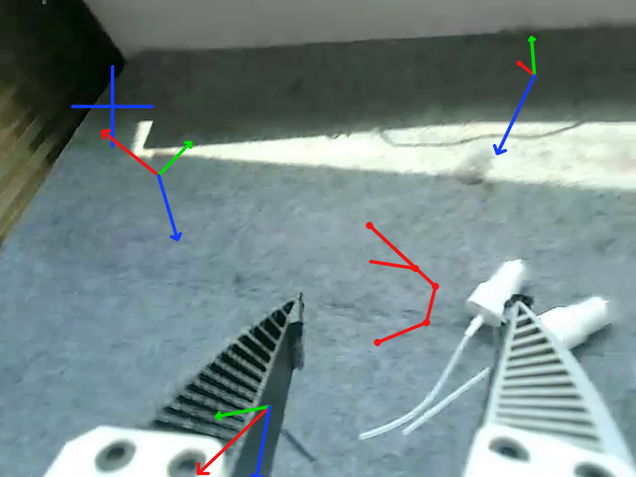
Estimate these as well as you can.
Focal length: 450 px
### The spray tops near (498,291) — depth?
About 10.4in

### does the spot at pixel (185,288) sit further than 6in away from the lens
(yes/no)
Yes

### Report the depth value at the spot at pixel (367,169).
About 14.3in

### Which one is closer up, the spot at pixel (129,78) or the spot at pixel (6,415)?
The spot at pixel (6,415)

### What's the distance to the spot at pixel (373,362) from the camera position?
About 11.1in

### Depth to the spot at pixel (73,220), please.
About 17.1in

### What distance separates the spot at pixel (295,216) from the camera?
About 14.2in

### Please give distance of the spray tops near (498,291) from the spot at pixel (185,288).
About 9.0in

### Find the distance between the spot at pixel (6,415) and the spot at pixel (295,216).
About 10.7in

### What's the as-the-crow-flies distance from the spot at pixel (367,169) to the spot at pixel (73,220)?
About 11.3in

